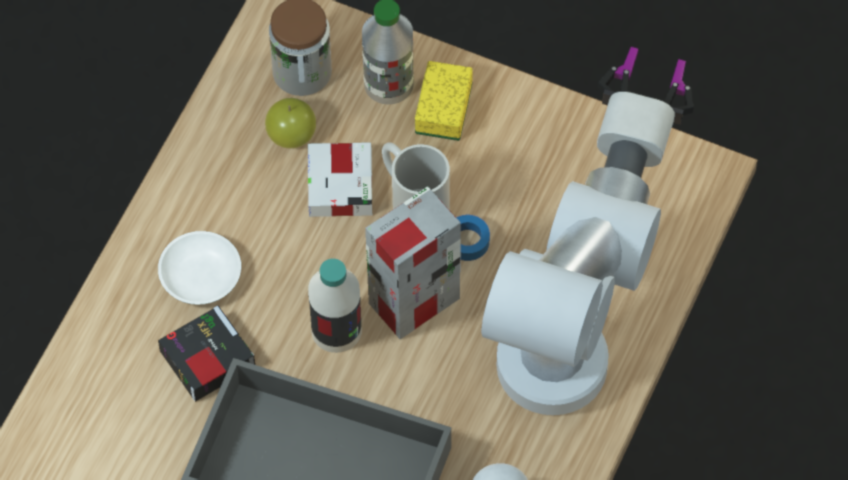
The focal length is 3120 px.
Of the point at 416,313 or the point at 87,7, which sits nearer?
the point at 416,313

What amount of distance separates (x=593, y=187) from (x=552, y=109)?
259mm

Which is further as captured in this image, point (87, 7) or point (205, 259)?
point (87, 7)

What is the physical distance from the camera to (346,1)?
4.876 meters

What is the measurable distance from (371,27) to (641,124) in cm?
34.7

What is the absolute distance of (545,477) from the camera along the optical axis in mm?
3555

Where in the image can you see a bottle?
[335,307]

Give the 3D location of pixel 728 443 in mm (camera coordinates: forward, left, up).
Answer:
(4498, -439, -293)

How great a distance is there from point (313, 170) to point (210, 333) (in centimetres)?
24.9

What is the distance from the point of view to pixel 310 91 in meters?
3.795

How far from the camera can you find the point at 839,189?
15.435 ft

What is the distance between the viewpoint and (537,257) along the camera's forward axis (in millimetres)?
3475

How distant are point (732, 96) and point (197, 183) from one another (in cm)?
128.7

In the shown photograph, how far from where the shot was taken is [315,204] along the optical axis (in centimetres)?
370.1

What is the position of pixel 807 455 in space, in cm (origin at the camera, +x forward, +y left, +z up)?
(448.8, -55.1, -31.0)

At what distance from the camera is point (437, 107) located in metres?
3.756

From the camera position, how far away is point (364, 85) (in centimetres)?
380.6
